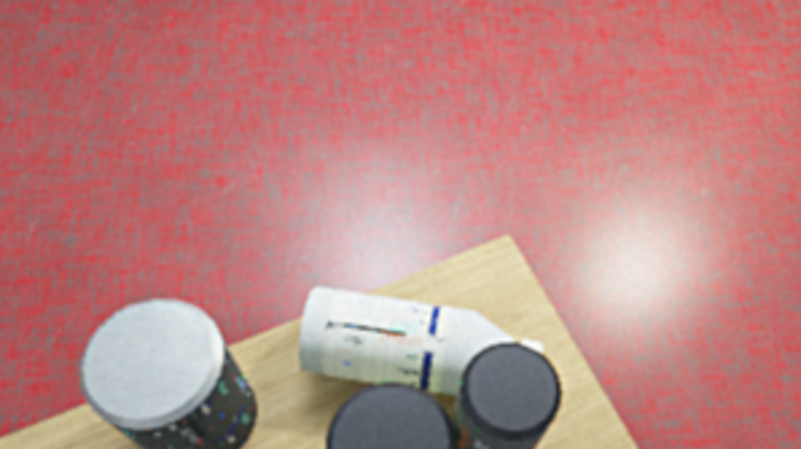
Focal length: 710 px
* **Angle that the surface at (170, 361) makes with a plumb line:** 90°
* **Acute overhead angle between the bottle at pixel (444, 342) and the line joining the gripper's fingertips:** 8°
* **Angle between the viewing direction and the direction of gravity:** 32°
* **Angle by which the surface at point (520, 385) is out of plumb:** 90°
